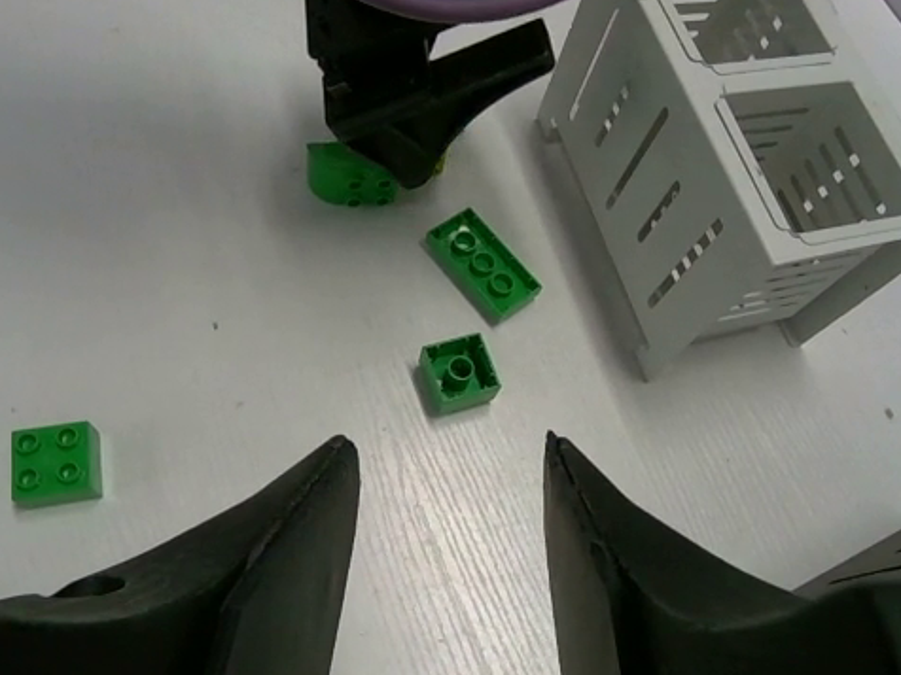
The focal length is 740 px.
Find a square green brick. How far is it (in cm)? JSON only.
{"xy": [57, 460], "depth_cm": 32.2}
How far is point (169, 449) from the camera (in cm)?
35.1
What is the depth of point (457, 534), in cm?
36.2
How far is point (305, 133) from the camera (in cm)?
43.6
